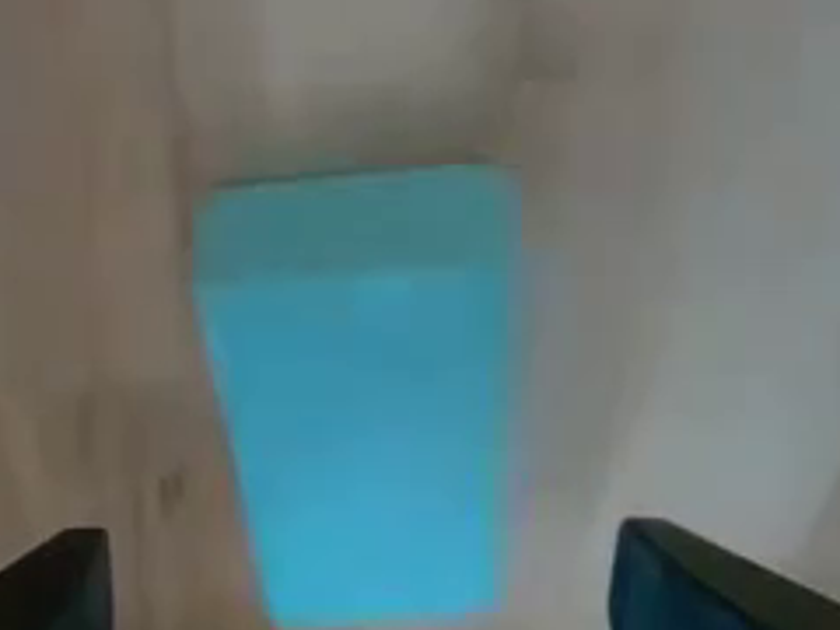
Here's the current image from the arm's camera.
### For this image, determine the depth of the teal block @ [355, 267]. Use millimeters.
about 112 mm

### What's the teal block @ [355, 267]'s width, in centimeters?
about 3.1 cm

